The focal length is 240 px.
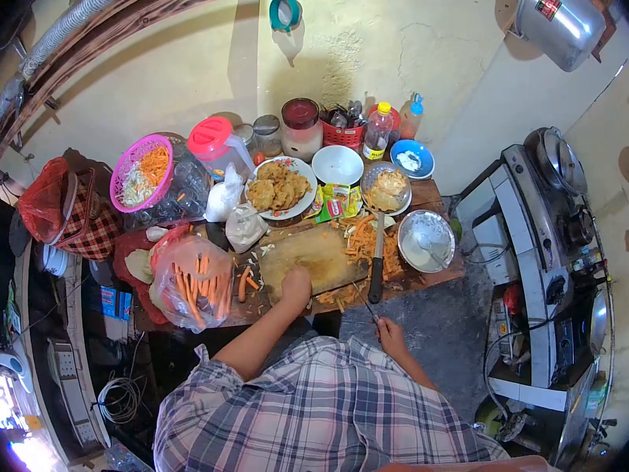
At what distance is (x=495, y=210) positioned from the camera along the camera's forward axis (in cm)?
126.7

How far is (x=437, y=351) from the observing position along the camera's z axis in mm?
1352

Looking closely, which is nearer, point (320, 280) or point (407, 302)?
point (320, 280)

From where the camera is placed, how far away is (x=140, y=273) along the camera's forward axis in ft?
2.039

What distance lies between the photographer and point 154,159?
24.82 inches

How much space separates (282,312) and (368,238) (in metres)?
0.321

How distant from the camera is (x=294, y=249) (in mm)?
682

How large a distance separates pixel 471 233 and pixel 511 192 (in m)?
0.592

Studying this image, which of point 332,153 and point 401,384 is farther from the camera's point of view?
point 332,153

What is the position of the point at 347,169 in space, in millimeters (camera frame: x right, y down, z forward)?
(103, -211, 744)

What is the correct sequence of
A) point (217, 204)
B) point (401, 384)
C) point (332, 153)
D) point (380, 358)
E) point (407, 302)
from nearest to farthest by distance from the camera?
point (401, 384) < point (380, 358) < point (217, 204) < point (332, 153) < point (407, 302)

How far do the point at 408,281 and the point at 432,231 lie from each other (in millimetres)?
168

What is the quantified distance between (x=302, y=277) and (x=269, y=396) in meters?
0.357

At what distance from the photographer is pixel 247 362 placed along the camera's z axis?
0.403m

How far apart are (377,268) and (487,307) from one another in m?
1.505

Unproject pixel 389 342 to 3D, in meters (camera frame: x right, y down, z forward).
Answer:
(0.175, 0.252, 0.512)

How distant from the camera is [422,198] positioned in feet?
2.456

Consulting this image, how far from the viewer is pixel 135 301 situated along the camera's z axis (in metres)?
0.650

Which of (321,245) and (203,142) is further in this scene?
(321,245)

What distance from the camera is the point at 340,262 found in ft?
2.159

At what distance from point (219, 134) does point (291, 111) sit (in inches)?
8.27

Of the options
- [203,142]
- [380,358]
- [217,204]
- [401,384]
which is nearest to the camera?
[401,384]

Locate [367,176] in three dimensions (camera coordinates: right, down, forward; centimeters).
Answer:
(16.2, -17.9, 71.0)
